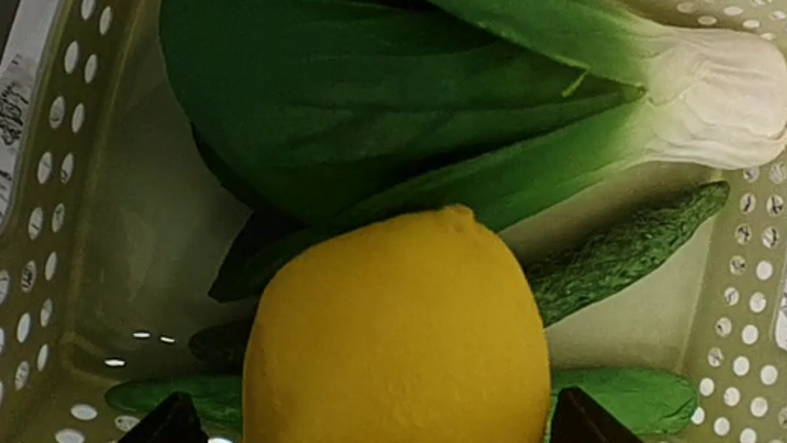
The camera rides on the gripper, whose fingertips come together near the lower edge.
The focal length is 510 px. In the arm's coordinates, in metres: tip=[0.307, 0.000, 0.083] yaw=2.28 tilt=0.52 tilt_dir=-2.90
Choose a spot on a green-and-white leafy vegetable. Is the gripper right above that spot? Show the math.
Green-and-white leafy vegetable: at (376, 72)
Going straight down, the gripper lands at: (375, 421)
Error right in the image ≈ 0.005 m
Error up in the image ≈ 0.072 m
Image right, in the arm's axes = (cos(yaw), sin(yaw)) = (cos(2.28), sin(2.28)) = (-0.651, 0.759)
Image up, in the arm's axes = (-sin(yaw), cos(yaw)) = (-0.759, -0.651)
Move = error right × image right + error up × image up = 0.005 × (-0.651, 0.759) + 0.072 × (-0.759, -0.651) = (-0.058, -0.043) m
New position = tip + move = (0.307, 0.000) + (-0.058, -0.043) = (0.249, -0.043) m
Distance to move = √((-0.058)² + (-0.043)²) = 0.072 m
Lined up (within 0.02 m)? 0.072 ≥ 0.02, so no
